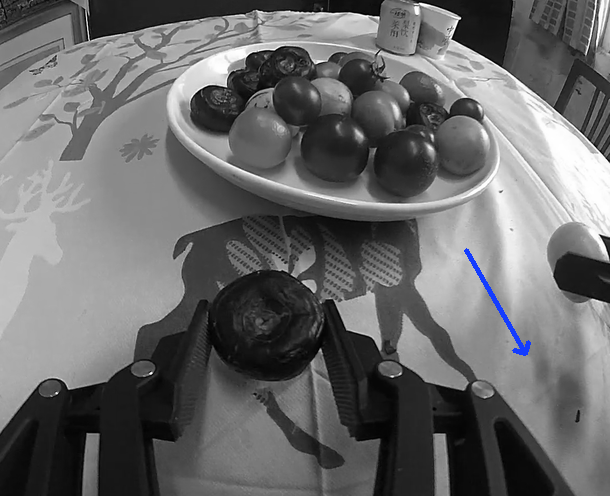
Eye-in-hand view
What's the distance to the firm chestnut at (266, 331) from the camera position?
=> 10.5 cm
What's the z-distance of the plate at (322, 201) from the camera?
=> 14.0 cm
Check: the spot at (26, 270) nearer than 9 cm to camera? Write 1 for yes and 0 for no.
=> 0
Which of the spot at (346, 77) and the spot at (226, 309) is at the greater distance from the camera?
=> the spot at (346, 77)
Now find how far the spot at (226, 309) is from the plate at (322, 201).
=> 6.4 cm
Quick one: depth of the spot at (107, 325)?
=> 12.7 cm
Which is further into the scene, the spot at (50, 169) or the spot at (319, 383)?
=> the spot at (50, 169)
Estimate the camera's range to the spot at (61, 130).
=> 21.8 cm
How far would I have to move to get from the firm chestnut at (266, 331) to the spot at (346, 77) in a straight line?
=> 19.3 cm
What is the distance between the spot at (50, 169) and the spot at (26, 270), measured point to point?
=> 10.1 cm
